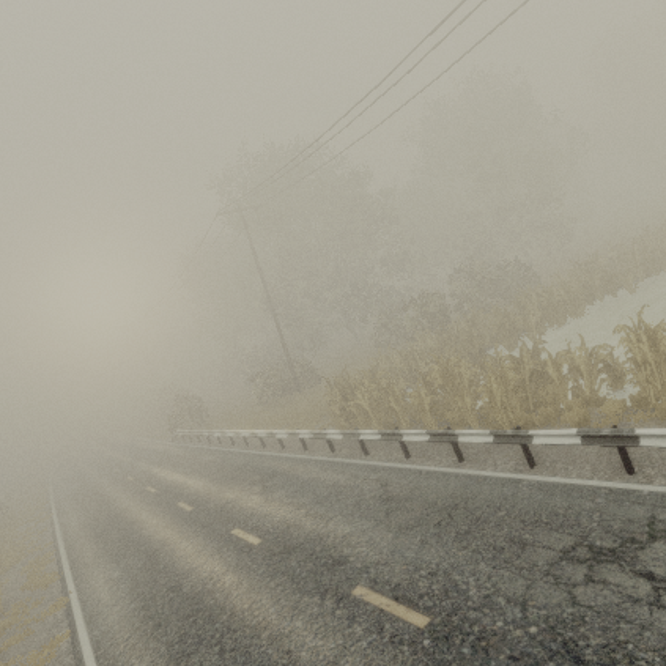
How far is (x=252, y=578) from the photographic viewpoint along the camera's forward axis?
10061 mm

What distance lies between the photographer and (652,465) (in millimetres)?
8069

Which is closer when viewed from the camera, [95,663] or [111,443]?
[95,663]

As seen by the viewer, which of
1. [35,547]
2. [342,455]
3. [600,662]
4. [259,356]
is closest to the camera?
[600,662]

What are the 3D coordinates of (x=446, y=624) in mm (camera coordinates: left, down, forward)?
(-1454, 3685, 6395)

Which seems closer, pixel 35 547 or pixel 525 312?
pixel 525 312

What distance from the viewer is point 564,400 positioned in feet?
37.8

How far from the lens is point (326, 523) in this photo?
10976mm

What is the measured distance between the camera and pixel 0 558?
21979mm

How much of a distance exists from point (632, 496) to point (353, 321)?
3031 centimetres

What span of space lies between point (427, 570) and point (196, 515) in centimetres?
999

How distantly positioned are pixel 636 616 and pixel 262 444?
1781 centimetres

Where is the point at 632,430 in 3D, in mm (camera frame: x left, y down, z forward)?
(-4613, 1501, 7485)

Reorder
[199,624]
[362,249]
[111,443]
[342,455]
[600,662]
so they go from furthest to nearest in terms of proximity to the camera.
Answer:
1. [111,443]
2. [362,249]
3. [342,455]
4. [199,624]
5. [600,662]

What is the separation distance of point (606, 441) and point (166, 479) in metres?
19.8

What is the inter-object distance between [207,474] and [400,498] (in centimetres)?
1201

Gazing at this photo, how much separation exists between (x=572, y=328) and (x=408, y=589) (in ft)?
53.3

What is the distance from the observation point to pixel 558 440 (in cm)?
872

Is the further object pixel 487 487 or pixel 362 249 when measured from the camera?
pixel 362 249

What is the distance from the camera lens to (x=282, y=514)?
1268 centimetres
